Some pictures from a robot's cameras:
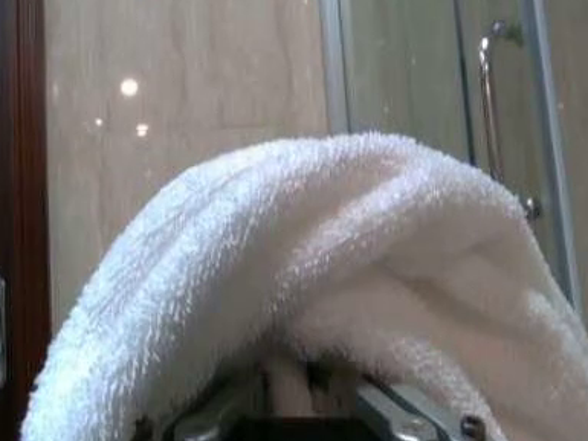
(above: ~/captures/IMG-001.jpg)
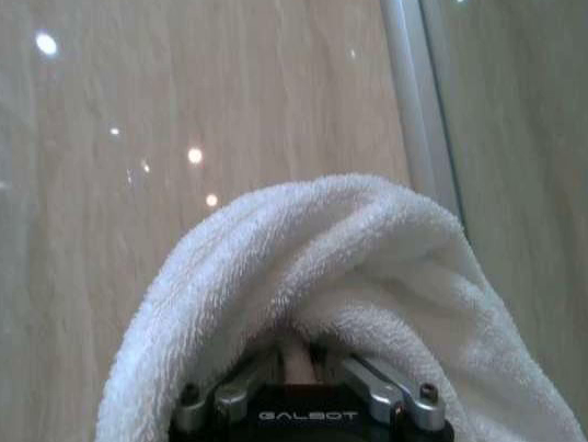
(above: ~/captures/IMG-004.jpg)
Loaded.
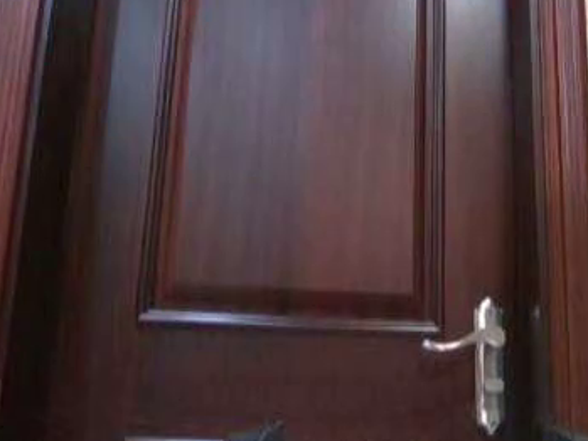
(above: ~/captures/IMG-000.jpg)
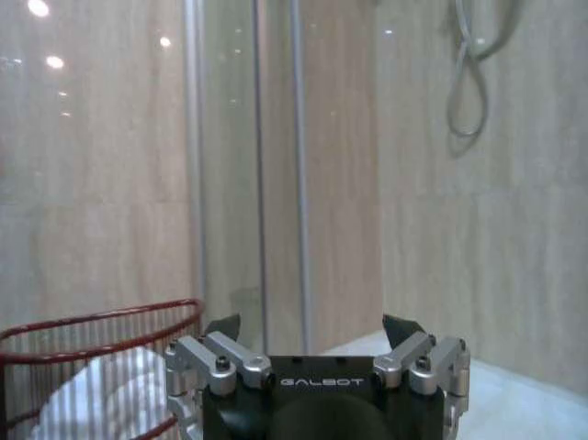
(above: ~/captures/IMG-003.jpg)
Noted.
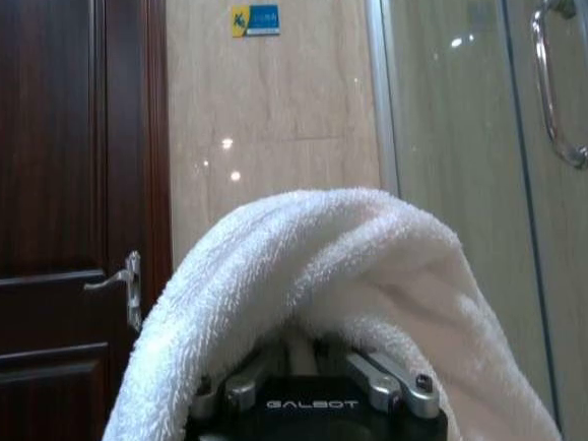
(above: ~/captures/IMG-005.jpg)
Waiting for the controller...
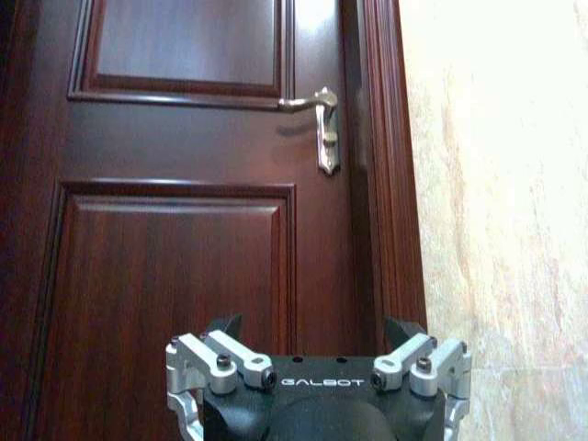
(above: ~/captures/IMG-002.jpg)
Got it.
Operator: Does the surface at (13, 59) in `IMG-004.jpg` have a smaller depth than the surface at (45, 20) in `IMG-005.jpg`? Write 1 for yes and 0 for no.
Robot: 1
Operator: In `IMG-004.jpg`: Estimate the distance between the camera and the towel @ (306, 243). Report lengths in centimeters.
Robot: ~14.6 centimeters
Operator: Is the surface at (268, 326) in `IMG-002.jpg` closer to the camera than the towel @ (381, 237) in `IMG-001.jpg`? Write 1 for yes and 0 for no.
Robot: 0
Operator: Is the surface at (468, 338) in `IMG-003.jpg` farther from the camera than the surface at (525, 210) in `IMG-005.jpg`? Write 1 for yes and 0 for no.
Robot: 1
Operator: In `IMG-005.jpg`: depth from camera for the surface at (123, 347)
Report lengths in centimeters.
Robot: ~77.2 centimeters
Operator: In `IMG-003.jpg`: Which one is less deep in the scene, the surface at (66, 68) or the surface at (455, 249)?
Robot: The surface at (66, 68)
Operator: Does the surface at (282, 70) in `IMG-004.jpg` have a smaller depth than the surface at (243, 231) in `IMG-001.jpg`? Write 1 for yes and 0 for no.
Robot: 0
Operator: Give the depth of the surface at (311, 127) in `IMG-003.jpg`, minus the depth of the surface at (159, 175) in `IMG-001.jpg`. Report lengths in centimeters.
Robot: 25.2 centimeters
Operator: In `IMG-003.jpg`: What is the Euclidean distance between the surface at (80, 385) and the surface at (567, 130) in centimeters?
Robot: ~123.6 centimeters
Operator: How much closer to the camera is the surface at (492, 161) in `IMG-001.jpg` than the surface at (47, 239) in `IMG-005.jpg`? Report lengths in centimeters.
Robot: 25.7 centimeters
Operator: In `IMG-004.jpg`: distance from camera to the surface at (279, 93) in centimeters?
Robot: ~28.2 centimeters
